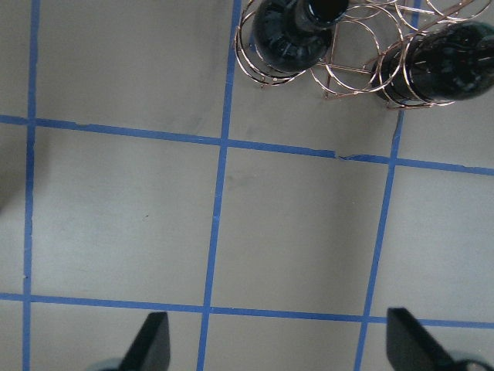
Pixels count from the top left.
| pre-approach end effector alignment for the bottle @ x=292, y=32 | 2.1 centimeters right and 16.5 centimeters up |
| the bottle @ x=292, y=32 depth from viewpoint | 27.4 centimeters |
